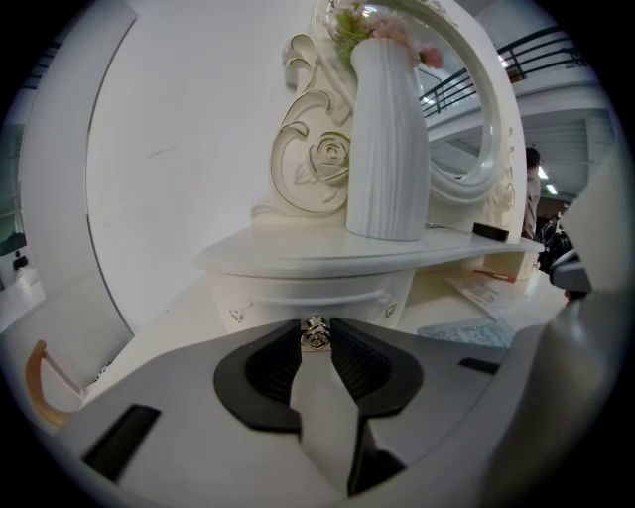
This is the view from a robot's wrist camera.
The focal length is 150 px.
What's the range from the camera to the spot at x=186, y=211?
[A] 9.5 centimetres
[B] 41.6 centimetres
[C] 19.9 centimetres
[D] 4.5 centimetres
[C] 19.9 centimetres
What's the range from the camera to the spot at x=415, y=162?
[A] 10.9 centimetres
[B] 6.2 centimetres
[A] 10.9 centimetres
What's the range from the camera to the spot at x=232, y=130?
[A] 6.8 centimetres
[B] 4.4 centimetres
[C] 10.6 centimetres
[D] 16.4 centimetres
[D] 16.4 centimetres
What's the range from the camera to the spot at x=359, y=302?
[A] 10.7 centimetres
[B] 5.4 centimetres
[A] 10.7 centimetres
What's the range from the camera to the spot at x=392, y=310?
[A] 5.8 centimetres
[B] 2.8 centimetres
[C] 11.8 centimetres
[D] 23.9 centimetres
[C] 11.8 centimetres
What's the range from the camera to the spot at x=193, y=278?
[A] 70.3 centimetres
[B] 40.4 centimetres
[C] 23.2 centimetres
[D] 122.4 centimetres
[C] 23.2 centimetres
